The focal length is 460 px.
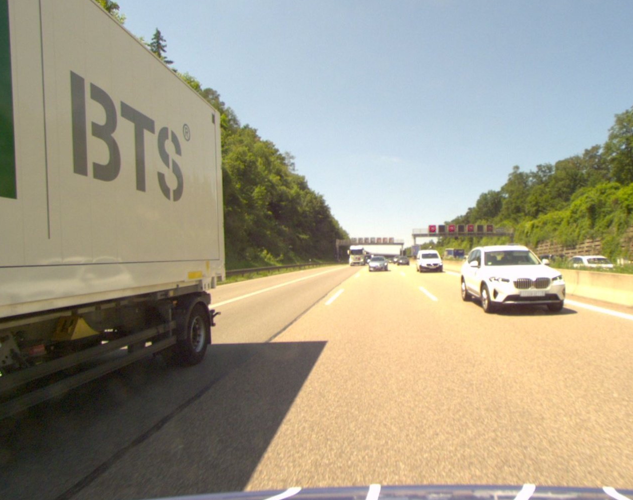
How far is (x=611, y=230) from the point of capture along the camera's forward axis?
54.3 metres

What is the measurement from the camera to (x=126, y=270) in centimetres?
508

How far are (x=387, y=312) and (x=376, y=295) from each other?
515 centimetres

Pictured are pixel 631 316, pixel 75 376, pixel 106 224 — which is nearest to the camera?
pixel 75 376

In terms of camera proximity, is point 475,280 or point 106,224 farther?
point 475,280

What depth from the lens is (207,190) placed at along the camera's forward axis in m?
7.41

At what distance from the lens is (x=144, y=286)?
5.43 metres

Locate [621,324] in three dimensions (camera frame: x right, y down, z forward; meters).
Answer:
(6.43, 1.58, 8.75)

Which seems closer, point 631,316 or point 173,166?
point 173,166

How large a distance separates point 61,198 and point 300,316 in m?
8.88

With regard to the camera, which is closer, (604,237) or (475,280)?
(475,280)

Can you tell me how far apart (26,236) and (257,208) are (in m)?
65.6

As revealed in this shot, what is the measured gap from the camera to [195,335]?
699 centimetres

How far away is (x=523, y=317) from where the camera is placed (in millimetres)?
10423

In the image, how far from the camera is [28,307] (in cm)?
373

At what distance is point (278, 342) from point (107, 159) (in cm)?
513

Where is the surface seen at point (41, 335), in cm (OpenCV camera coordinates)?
(-257, 83, 475)

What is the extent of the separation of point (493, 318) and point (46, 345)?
9.06 m

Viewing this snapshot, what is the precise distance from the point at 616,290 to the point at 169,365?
436 inches

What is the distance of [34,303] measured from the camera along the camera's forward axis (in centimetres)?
381

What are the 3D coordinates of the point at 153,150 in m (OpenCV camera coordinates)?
(-1.86, -1.16, 5.71)

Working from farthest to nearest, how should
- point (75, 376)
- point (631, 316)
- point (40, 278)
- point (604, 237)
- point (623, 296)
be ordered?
point (604, 237)
point (623, 296)
point (631, 316)
point (75, 376)
point (40, 278)

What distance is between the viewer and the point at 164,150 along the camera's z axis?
19.8 ft
